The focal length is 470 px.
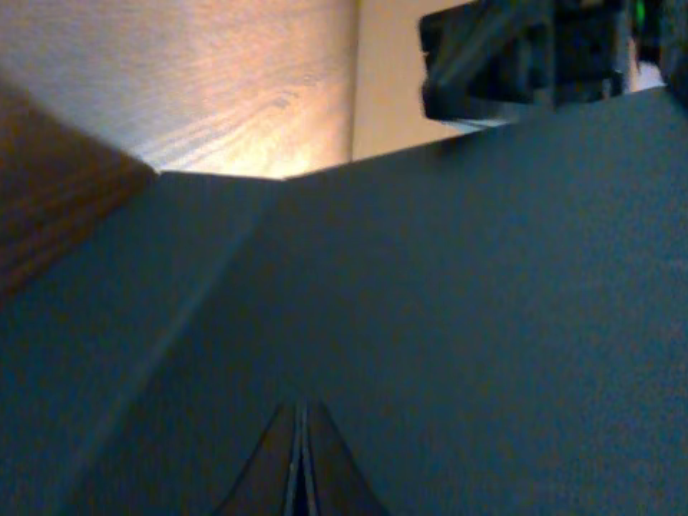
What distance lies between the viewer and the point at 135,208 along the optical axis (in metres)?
0.240

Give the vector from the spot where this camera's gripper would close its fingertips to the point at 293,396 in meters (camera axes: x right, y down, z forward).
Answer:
(-0.005, 0.004, 0.034)

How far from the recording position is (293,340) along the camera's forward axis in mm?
149

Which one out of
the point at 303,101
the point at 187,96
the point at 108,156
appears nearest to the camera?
the point at 108,156

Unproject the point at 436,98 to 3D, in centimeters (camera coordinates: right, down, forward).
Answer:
(4.0, -7.0, 20.8)

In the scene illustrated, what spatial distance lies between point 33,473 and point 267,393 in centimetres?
6.8

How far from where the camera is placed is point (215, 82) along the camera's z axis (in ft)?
1.061

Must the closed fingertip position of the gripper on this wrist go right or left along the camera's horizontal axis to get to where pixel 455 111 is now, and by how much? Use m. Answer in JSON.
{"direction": "right", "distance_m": 0.058}

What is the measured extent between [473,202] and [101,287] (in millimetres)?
157

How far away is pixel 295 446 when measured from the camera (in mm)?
75

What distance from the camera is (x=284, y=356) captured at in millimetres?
143

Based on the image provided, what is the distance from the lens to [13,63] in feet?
0.553

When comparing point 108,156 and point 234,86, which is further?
point 234,86

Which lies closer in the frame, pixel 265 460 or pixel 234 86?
pixel 265 460

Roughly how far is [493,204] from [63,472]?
168 mm

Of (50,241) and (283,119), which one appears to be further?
(283,119)

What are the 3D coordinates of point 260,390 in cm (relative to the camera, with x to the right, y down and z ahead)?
(-2.4, 3.8, 13.3)

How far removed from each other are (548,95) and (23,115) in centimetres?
23.9

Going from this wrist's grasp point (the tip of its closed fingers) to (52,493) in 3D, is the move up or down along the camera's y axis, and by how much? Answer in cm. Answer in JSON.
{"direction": "down", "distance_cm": 2.8}

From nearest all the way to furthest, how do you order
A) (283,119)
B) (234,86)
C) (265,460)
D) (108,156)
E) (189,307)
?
(265,460), (189,307), (108,156), (234,86), (283,119)

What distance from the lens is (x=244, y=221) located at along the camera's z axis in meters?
0.225

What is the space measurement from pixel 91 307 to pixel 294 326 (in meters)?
0.088

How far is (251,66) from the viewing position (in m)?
0.378

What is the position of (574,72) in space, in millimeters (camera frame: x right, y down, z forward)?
(115, -93, 242)

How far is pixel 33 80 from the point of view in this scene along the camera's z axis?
178 millimetres

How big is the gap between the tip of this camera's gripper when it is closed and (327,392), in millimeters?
33

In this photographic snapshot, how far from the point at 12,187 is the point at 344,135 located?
2.052ft
